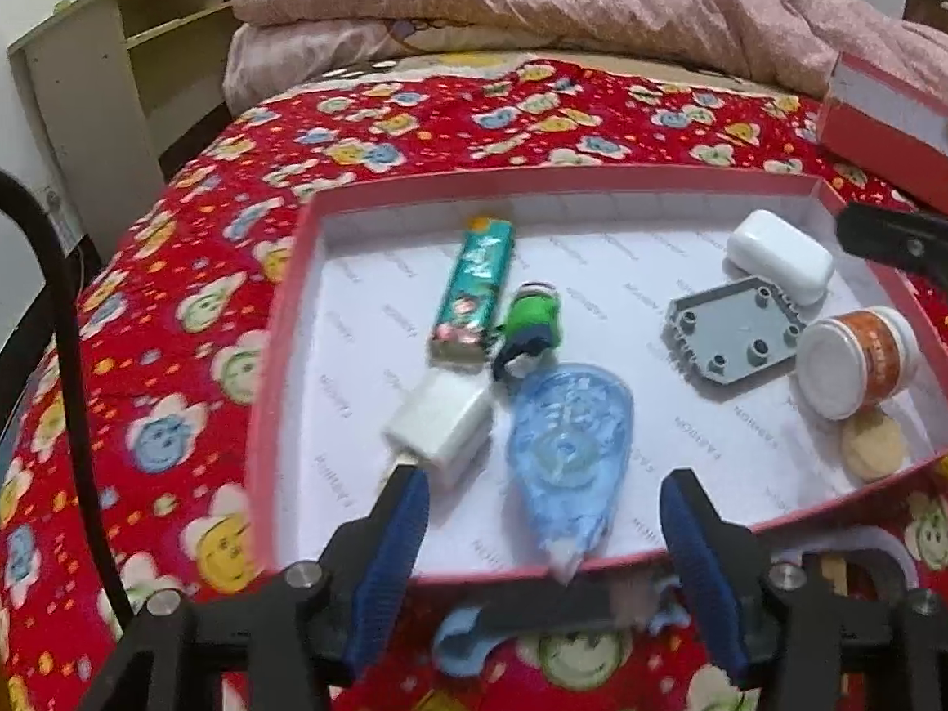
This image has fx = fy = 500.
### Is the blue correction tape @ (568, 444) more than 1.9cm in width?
Yes.

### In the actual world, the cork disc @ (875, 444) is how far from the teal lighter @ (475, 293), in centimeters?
17.8cm.

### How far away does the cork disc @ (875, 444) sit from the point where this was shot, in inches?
6.7in.

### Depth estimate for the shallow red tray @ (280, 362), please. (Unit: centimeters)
16.4cm.

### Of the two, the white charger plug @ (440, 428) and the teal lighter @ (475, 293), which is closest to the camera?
The white charger plug.

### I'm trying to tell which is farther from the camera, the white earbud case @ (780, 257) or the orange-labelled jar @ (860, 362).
The white earbud case.

